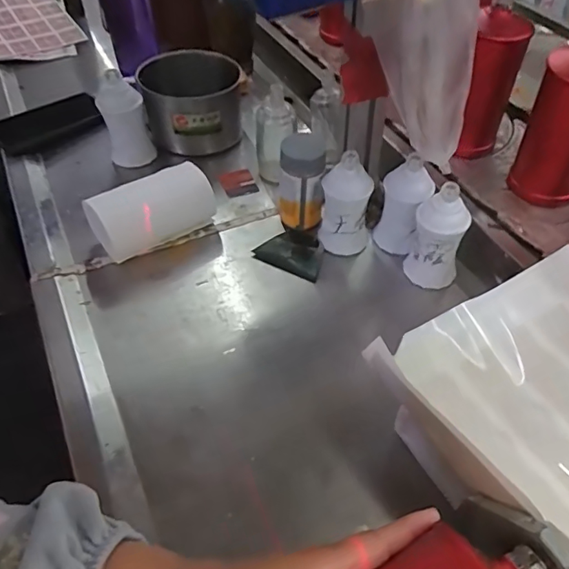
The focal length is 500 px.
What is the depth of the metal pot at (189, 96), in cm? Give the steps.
Endpoints: (135, 77), (245, 77)
Physical size ~ 15.6 cm
Apparent size = 245 - 135 = 110 px
Distance from the camera = focal length * physical size / apparent size = 500 * 15.6 / 110 = 70.9 cm
